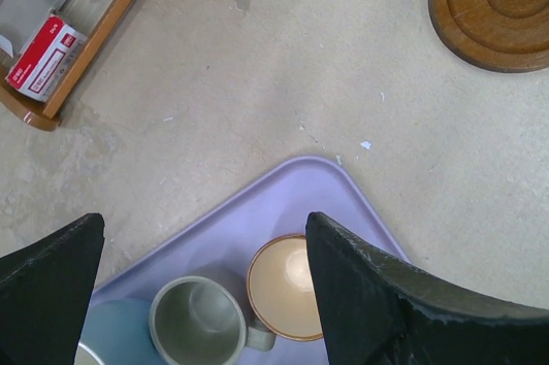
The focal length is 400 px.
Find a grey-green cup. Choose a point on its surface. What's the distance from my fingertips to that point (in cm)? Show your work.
Where the fingertips would meet: pixel (203, 222), depth ~ 14.8 cm
Grey-green cup: pixel (203, 322), depth ~ 30.9 cm
Forward = object depth - fingertip depth = 30.9 - 14.8 = 16.1 cm
Right of the fingertips ~ -0.9 cm
Down from the fingertips ~ 10.4 cm
Distance = sqrt(forward**2 + right**2 + down**2) = sqrt(16.1**2 + (-0.9)**2 + 10.4**2) = 19.2 cm
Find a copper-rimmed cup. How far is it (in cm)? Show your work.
Pixel: (279, 280)
Opposite edges: (272, 240), (289, 339)
Apparent size = sqrt((289 - 272)**2 + (339 - 240)**2) = 100 px
Actual size ~ 6.1 cm
Distance from the camera = focal length * actual size / apparent size = 400 * 6.1 / 100 = 24.4 cm
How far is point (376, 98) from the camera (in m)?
0.291
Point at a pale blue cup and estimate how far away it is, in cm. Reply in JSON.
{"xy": [116, 337], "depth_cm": 25.0}
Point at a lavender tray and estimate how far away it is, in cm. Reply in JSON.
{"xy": [272, 208], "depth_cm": 30.4}
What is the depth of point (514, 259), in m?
0.264
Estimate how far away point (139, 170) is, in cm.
34.0
